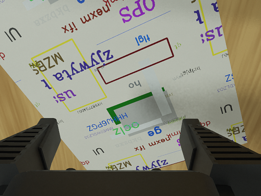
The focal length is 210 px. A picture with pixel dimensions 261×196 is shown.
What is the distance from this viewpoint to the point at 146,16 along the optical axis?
18.3cm

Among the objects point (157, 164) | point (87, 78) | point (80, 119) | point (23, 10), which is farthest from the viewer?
point (157, 164)

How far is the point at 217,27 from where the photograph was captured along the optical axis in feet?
0.62

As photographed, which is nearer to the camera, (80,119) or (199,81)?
(199,81)

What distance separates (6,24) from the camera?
188 millimetres

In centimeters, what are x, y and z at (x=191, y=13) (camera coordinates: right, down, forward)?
(5.3, -7.4, 18.2)

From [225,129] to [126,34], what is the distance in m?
0.16

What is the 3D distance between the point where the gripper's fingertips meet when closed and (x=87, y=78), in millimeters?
96

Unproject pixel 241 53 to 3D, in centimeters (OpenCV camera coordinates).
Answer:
(10.7, -4.3, 20.0)

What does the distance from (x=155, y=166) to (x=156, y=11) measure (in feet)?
0.65

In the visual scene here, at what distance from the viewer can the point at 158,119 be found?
9.52 inches

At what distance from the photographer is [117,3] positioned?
178mm

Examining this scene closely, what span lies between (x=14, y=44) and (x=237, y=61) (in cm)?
21.7

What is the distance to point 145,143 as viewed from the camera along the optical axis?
261 millimetres

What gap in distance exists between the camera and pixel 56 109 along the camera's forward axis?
23.6 centimetres

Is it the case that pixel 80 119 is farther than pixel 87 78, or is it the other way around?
pixel 80 119

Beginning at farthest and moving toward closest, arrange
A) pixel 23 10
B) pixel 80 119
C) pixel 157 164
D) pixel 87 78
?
pixel 157 164 → pixel 80 119 → pixel 87 78 → pixel 23 10

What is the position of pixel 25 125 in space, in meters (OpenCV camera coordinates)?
(-0.125, 0.033, 0.249)

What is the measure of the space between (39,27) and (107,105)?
10.2cm

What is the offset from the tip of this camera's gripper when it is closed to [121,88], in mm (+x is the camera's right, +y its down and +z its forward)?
(-3, -31, 84)

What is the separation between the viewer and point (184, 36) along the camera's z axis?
192mm

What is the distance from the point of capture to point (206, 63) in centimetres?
20.6

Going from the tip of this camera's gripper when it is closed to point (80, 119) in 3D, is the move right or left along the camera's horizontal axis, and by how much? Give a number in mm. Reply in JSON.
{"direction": "left", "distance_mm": 52}

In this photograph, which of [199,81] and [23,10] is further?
[199,81]

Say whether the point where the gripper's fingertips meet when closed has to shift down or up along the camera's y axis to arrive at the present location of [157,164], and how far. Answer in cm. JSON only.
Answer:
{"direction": "down", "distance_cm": 6.8}

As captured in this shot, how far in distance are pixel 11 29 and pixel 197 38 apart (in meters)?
0.17

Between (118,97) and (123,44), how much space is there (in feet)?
0.19
